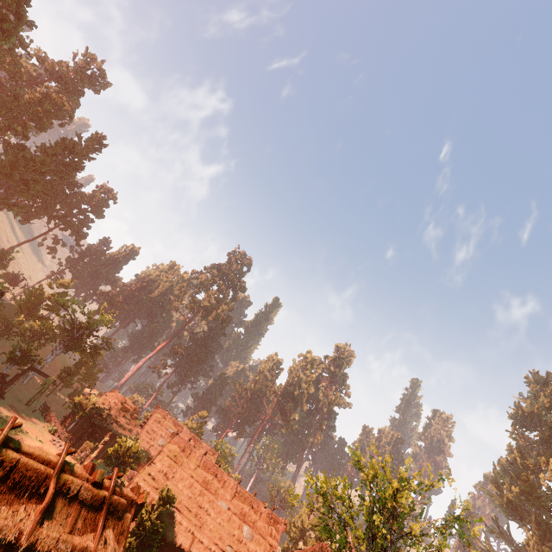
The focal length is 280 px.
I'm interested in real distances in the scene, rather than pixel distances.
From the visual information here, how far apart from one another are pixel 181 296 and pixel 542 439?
97954 millimetres

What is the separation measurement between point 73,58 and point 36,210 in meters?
30.6

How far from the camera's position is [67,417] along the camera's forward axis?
33688 mm

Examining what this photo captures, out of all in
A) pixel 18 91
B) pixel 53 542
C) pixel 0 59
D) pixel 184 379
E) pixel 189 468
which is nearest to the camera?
pixel 53 542

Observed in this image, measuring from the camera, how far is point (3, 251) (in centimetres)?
4897

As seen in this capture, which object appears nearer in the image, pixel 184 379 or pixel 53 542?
pixel 53 542

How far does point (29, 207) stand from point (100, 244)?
18.0 meters

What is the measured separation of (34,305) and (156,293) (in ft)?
108

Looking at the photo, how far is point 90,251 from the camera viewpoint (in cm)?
6944

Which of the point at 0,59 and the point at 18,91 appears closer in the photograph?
the point at 0,59

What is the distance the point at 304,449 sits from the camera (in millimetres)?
79875

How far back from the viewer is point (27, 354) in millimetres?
31562

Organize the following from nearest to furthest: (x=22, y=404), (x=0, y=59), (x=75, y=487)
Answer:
(x=75, y=487), (x=22, y=404), (x=0, y=59)

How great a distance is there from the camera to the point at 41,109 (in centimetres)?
4619

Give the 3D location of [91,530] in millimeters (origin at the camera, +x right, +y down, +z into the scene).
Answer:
(-5278, 7280, 7910)

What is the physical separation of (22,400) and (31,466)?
3675cm

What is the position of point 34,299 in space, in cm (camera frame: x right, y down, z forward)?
(-4027, 395, 4594)

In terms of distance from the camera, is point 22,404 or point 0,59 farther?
point 0,59

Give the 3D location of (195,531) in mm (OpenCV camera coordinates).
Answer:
(-5917, 18763, 20250)

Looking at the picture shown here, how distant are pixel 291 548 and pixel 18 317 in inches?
2212

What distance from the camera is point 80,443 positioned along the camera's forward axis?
1267 inches

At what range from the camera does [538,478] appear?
64.6 m

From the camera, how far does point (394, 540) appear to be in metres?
19.8
